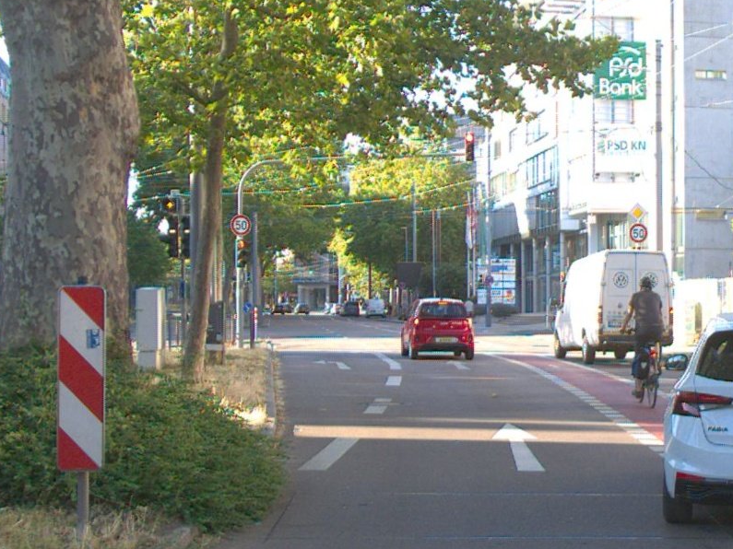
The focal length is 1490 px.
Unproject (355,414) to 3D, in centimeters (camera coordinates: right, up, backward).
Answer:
(-13, -169, -1898)

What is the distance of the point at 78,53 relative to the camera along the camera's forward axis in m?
11.4

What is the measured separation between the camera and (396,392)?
23632 mm

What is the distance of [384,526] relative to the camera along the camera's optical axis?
393 inches

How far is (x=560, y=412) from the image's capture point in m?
19.6

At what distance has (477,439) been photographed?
1598 centimetres

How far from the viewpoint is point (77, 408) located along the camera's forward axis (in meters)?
8.68

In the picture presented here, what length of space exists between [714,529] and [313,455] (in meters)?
5.51

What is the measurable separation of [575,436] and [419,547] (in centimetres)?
748

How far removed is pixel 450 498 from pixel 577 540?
2.04 metres

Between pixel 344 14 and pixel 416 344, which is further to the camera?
pixel 416 344

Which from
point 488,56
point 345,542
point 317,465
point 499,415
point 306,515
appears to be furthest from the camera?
point 488,56

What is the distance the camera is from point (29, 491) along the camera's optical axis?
9.68 metres

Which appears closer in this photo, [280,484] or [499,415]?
[280,484]

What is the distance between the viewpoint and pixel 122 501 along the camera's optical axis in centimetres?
954

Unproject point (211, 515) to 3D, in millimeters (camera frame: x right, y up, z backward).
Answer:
(-978, -1468, -9714)

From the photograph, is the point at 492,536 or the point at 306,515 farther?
the point at 306,515

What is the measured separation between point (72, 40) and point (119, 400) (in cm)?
260

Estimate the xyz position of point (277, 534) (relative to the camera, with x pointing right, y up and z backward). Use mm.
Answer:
(-558, -1592, -9662)

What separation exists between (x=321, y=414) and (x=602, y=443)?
4.66m

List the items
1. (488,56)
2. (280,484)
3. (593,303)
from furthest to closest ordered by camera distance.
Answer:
(593,303) > (488,56) > (280,484)

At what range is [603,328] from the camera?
113ft

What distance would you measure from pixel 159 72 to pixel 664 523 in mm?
10547
